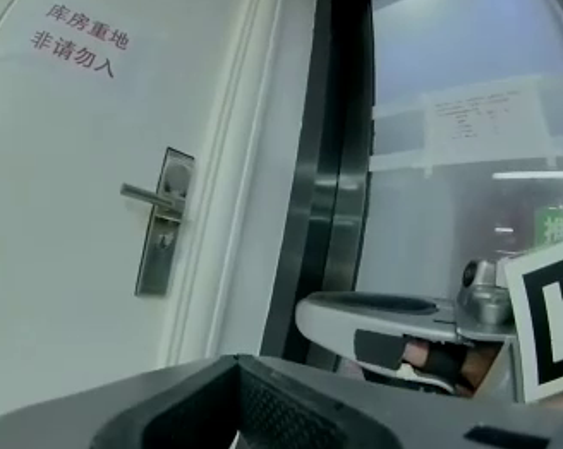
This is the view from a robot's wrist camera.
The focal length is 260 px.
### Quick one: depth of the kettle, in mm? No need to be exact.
not in the image

### Where in the image can you see the lock plate?
(162, 221)

### Camera distance of point (409, 208), in mm? No need to be exact.
708

### Compute the depth of point (330, 197) in camera coordinates. Use mm. No need to be exact.
811

